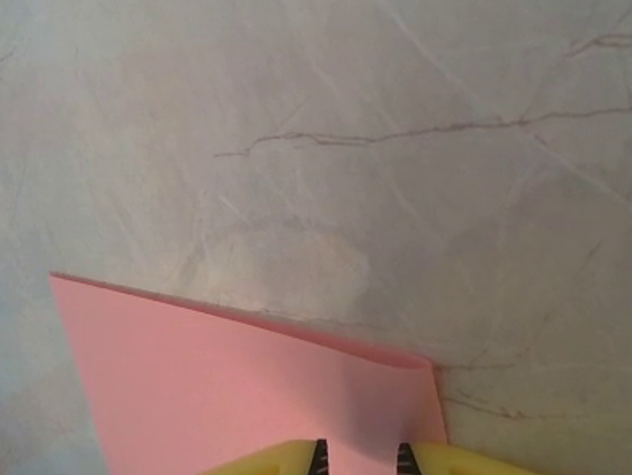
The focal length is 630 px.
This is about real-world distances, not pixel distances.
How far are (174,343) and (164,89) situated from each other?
1.87 inches

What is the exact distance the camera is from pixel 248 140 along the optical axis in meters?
0.090

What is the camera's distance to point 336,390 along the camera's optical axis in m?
0.096

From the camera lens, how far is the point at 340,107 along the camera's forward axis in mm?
79

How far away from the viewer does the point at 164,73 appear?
0.316 ft

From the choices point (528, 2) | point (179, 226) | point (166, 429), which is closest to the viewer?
point (528, 2)

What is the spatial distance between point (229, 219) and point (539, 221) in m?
0.049

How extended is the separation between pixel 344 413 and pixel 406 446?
0.045 feet

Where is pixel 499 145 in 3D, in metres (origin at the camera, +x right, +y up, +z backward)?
(0.020, 0.010, -0.067)

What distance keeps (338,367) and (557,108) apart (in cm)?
5.0

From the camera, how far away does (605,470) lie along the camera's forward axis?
7.3cm

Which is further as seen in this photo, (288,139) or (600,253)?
(288,139)

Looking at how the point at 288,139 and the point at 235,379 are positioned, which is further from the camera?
the point at 235,379

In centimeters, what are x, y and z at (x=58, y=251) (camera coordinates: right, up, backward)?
(-5.4, -0.3, -13.5)

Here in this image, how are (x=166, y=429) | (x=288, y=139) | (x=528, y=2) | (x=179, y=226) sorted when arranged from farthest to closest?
(x=166, y=429), (x=179, y=226), (x=288, y=139), (x=528, y=2)

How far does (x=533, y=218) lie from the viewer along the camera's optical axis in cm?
6.8

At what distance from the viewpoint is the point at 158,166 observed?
0.344ft

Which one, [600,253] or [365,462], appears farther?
[365,462]

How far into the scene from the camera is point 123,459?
0.494ft

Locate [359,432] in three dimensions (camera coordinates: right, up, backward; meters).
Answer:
(0.007, -0.030, -0.097)

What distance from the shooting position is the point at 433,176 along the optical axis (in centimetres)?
7.4

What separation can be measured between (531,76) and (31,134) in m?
0.100
